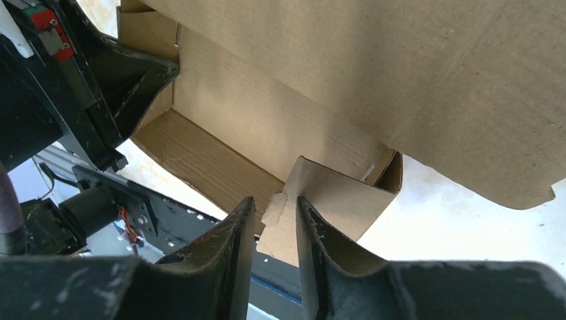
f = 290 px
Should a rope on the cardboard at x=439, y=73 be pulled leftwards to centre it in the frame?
yes

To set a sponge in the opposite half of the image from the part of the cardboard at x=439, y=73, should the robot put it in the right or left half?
left

